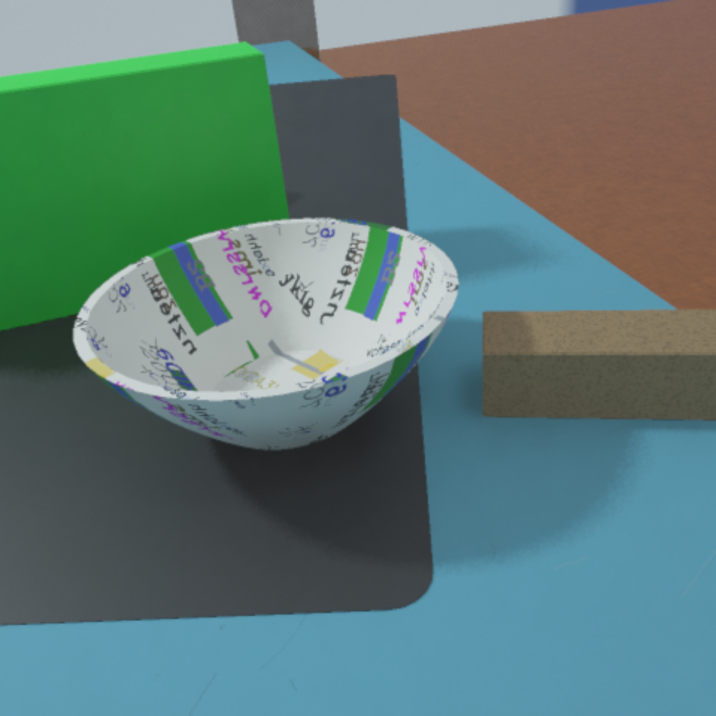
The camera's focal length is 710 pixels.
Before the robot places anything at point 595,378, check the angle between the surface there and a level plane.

90°

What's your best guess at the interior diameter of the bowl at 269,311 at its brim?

11.9cm

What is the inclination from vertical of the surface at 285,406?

26°

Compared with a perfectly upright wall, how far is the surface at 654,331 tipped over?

90°

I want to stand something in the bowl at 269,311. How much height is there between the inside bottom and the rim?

4.2cm

